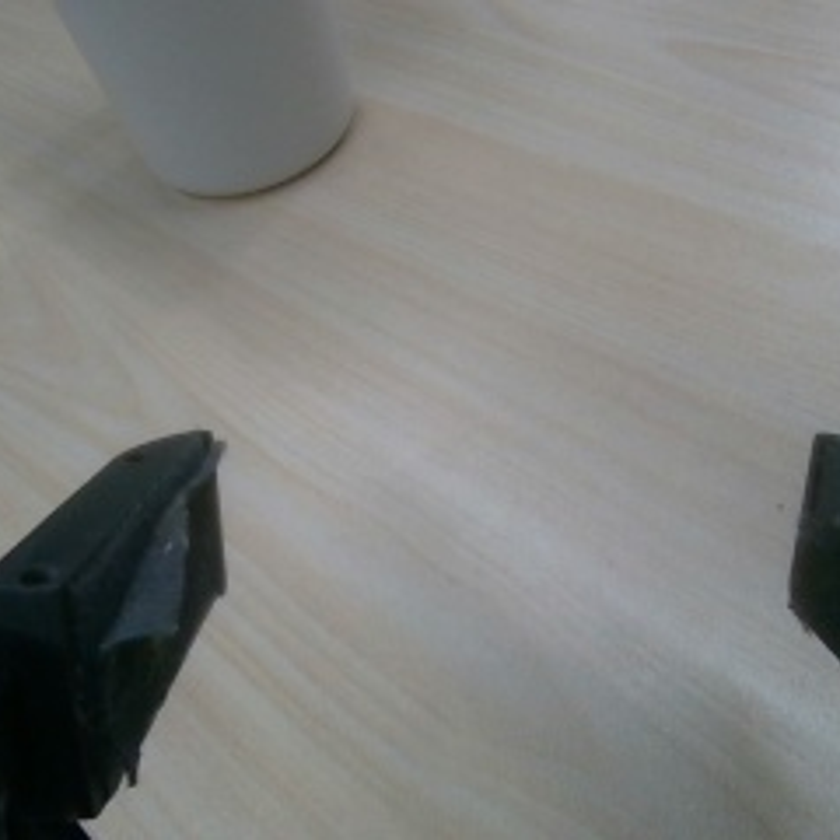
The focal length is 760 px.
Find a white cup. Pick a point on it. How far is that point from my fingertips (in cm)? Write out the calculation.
Where the fingertips would meet: at (496, 463), depth ≈ 11.2 cm
White cup: at (222, 78), depth ≈ 19.7 cm
Forward = object depth − fingertip depth = 19.7 − 11.2 = 8.5 cm
Right of the fingertips ≈ -6.4 cm
Down from the fingertips ≈ -9.5 cm
Distance = √(forward² + right² + down²) = √(8.5² + (-6.4)² + (-9.5)²) = 14.3 cm
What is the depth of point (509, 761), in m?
0.130
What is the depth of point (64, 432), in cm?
19.1
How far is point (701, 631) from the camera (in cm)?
13.7
